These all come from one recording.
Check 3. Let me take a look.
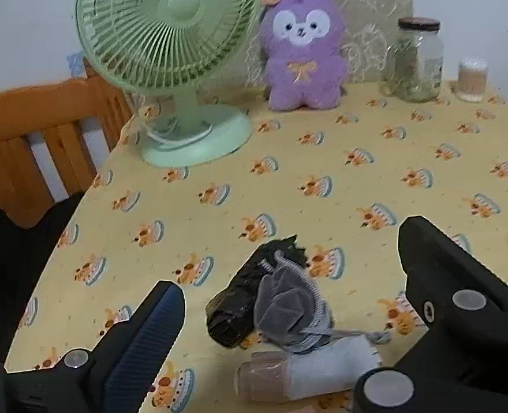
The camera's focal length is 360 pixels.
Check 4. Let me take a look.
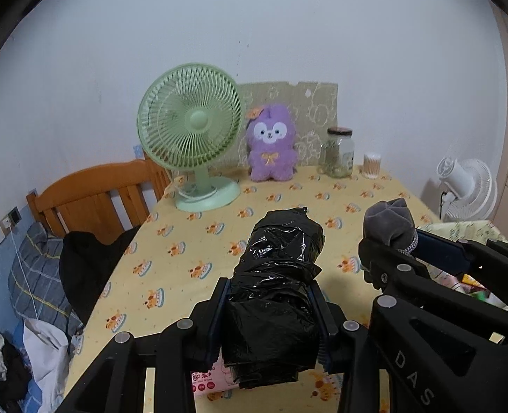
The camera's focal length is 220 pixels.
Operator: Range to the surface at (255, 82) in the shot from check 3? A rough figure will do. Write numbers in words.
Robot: sixty-four centimetres
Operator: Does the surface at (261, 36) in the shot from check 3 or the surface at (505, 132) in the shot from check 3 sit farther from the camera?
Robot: the surface at (261, 36) in the shot from check 3
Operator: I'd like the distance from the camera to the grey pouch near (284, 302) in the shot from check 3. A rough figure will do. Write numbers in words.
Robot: twenty-one centimetres
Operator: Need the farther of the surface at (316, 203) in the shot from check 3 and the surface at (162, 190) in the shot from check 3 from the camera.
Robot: the surface at (162, 190) in the shot from check 3
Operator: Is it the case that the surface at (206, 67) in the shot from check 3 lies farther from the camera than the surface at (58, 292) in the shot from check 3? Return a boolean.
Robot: true
